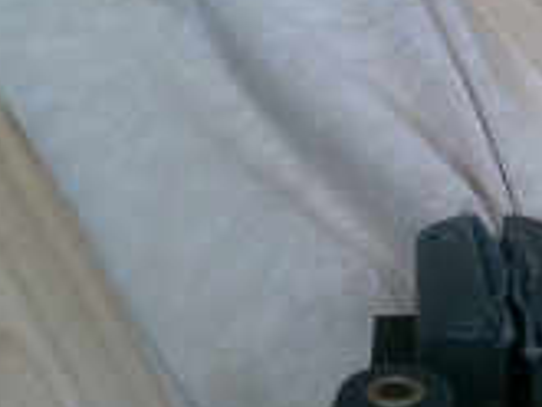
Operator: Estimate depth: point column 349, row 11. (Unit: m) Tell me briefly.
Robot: Maybe 0.124 metres.
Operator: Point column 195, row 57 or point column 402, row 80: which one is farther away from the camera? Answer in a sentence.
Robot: Point column 195, row 57 is more distant.
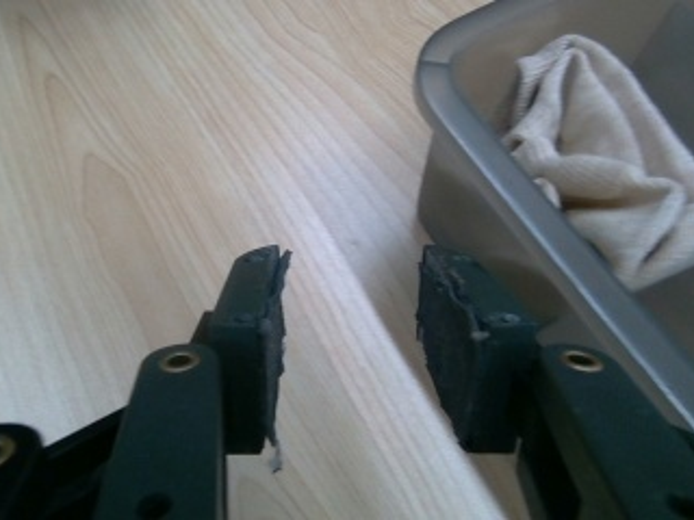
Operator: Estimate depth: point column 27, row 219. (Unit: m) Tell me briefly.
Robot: Maybe 0.198 metres.
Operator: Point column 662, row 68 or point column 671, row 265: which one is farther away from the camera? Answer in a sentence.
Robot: Point column 662, row 68 is more distant.
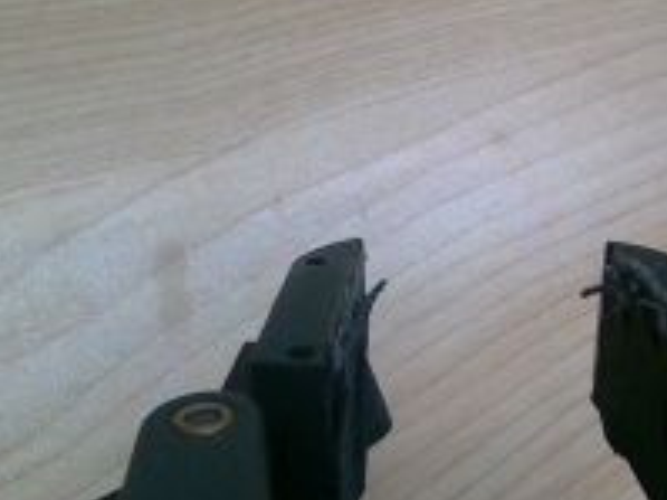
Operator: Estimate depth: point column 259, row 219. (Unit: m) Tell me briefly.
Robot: Maybe 0.144 metres.
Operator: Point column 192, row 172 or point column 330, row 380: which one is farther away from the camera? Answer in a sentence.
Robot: Point column 192, row 172 is more distant.
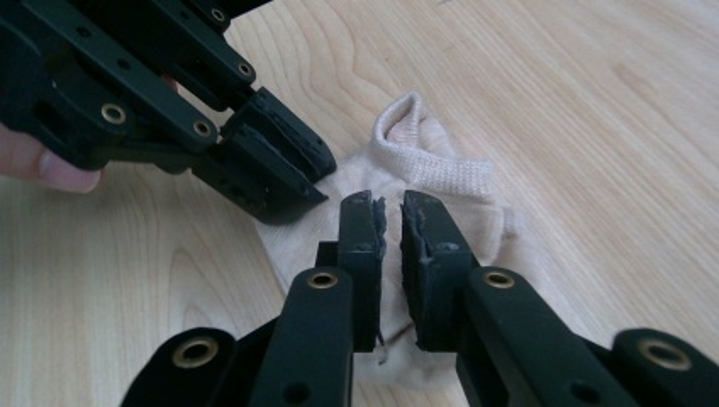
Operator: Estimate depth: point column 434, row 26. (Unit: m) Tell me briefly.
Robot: Maybe 0.206 metres.
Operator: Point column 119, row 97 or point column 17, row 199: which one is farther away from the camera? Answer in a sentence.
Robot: Point column 17, row 199 is more distant.
